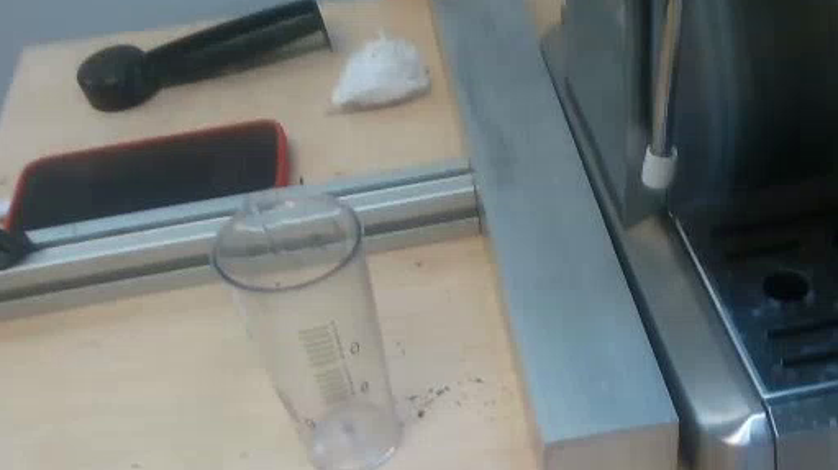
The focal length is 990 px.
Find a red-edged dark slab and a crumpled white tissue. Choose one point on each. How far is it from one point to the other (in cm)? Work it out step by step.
Red-edged dark slab: pixel (151, 174), depth ≈ 55.9 cm
Crumpled white tissue: pixel (381, 76), depth ≈ 59.6 cm
Offset across the image ≈ 13.9 cm
Depth offset = 59.6 - 55.9 = 3.7 cm
Straight-line distance = √(offset across the image² + depth offset²) = √(13.9² + 3.7²) = 14.4 cm
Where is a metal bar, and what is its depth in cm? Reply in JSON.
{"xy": [561, 279], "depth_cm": 41.5}
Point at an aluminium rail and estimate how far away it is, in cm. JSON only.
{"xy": [151, 248], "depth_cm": 49.1}
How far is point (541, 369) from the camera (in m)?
0.381
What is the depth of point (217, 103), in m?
0.626
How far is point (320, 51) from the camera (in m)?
0.662
